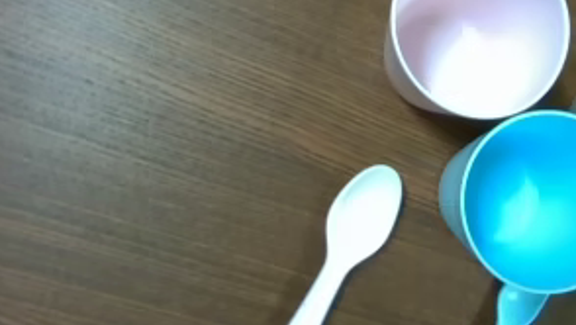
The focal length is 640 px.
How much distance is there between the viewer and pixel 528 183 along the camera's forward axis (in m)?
0.32

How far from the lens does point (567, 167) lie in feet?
0.93

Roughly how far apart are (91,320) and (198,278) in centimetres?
5.5

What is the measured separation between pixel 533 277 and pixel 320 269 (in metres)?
0.11

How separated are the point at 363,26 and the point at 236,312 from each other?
0.16 metres

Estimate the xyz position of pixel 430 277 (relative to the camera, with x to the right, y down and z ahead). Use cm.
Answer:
(7.6, 6.1, 33.2)

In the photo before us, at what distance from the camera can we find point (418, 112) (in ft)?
1.09

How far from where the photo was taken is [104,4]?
13.26 inches

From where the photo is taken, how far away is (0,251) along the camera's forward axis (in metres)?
0.34

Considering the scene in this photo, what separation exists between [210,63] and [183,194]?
0.07m

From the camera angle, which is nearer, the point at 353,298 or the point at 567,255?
the point at 567,255

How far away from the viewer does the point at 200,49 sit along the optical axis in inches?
13.22

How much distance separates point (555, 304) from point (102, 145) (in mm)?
251

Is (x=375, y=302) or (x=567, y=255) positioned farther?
(x=375, y=302)

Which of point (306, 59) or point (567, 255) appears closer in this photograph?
point (567, 255)

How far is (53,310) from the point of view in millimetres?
334

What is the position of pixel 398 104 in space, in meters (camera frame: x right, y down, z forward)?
(0.059, -0.031, 0.334)

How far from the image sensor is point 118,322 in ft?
1.09

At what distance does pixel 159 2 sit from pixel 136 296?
14.8 cm

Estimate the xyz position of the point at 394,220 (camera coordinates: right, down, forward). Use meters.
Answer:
(0.057, 0.031, 0.332)

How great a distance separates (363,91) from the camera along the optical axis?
0.33 m
